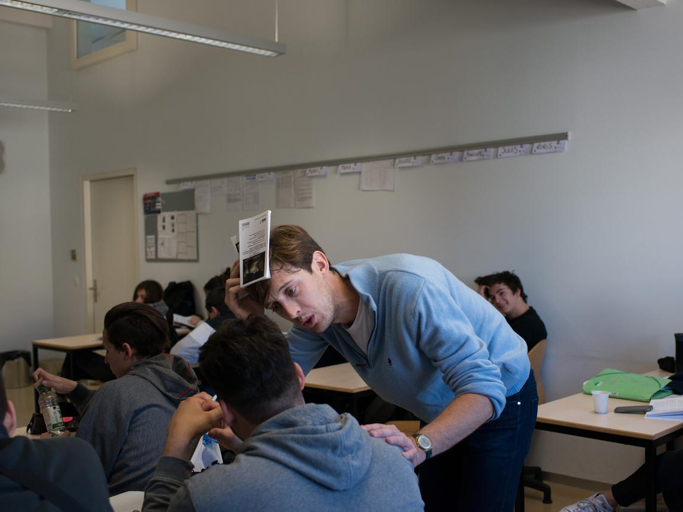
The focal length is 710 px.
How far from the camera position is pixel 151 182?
23.0 ft

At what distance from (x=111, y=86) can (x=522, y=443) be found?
6715 millimetres

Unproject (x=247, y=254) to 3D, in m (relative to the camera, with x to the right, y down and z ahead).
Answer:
(-0.22, 0.00, 1.69)

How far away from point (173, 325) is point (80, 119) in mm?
3373

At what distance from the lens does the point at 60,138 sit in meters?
8.24

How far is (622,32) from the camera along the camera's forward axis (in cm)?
390

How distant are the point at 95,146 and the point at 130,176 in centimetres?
71

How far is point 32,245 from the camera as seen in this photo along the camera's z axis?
8.25 m

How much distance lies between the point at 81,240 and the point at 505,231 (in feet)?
17.2

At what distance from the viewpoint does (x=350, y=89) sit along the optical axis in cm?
523

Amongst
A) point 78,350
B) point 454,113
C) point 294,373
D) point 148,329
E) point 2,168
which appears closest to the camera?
point 294,373

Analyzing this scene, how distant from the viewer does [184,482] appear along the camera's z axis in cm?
127

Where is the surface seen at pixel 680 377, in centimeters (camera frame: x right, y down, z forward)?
(157, 56, 331)

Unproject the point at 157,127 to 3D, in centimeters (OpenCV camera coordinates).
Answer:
(-178, -125, 692)

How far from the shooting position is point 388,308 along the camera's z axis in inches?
66.0

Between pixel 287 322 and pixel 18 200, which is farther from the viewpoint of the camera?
pixel 18 200

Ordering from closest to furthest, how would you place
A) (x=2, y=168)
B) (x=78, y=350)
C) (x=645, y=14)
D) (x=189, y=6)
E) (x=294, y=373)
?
1. (x=294, y=373)
2. (x=645, y=14)
3. (x=78, y=350)
4. (x=189, y=6)
5. (x=2, y=168)

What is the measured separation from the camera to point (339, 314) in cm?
176

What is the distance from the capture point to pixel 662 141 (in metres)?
3.77

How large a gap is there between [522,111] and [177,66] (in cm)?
368

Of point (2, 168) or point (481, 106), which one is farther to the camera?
point (2, 168)

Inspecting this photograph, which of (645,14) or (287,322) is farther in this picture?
(287,322)

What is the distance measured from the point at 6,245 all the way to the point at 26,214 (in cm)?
42
